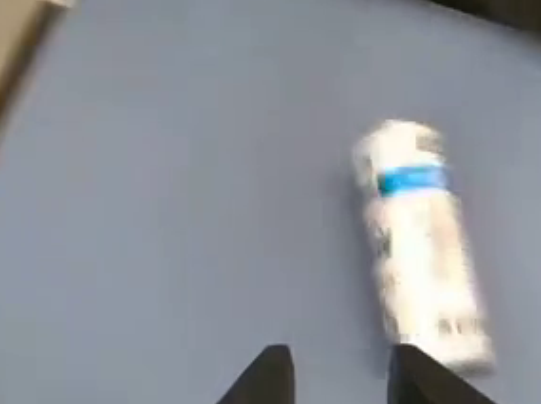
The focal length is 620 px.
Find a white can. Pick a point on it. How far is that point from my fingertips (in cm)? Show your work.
Where the fingertips would meet: at (346, 375), depth ≈ 10.9 cm
White can: at (412, 207), depth ≈ 37.7 cm
Ahead = object depth - fingertip depth = 37.7 - 10.9 = 26.8 cm
Right of the fingertips ≈ 6.7 cm
Down from the fingertips ≈ -5.7 cm
Distance = √(ahead² + right² + down²) = √(26.8² + 6.7² + (-5.7)²) = 28.2 cm
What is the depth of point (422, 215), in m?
0.376
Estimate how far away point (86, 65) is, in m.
0.433
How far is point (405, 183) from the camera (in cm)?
38.2
